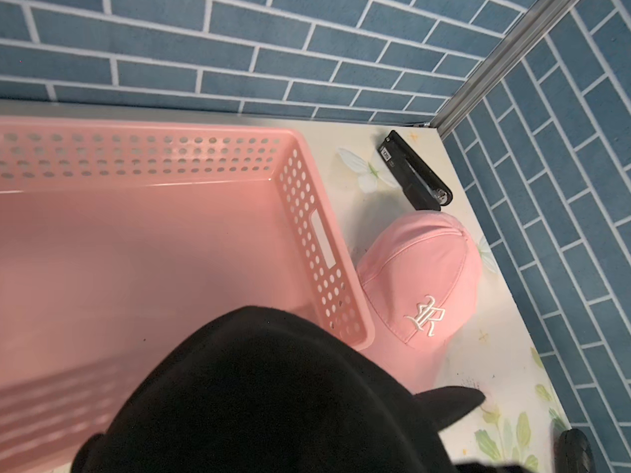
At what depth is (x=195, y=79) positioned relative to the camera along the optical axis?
464 mm

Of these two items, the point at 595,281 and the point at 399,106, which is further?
the point at 399,106

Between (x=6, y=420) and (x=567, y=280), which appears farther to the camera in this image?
(x=567, y=280)

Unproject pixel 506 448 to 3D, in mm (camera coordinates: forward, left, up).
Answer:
(441, -281, -291)

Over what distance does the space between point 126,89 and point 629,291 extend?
0.75 meters

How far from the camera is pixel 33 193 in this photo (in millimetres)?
356

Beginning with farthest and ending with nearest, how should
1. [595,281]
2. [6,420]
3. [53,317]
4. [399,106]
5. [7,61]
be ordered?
1. [399,106]
2. [595,281]
3. [7,61]
4. [53,317]
5. [6,420]

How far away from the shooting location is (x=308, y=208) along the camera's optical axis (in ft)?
1.34

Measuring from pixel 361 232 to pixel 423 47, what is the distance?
0.29 m

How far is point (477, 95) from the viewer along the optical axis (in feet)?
2.13

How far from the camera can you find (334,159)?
54.0cm

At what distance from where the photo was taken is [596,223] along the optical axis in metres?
0.50

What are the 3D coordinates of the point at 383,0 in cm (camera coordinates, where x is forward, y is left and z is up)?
(45.1, -8.9, 27.5)

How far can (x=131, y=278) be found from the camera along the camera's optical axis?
0.35m

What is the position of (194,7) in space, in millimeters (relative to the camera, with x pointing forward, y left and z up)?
(388, 123, 220)

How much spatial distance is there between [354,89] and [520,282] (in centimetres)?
45.4

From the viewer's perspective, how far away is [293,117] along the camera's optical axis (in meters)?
0.57

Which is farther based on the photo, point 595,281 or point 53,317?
point 595,281

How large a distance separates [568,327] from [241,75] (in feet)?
2.13

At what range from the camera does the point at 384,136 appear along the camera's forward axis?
61.9cm

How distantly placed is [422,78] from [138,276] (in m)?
0.53

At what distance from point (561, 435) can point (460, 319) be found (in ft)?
1.00

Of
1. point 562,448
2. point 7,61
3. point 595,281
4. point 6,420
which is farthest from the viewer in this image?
point 595,281
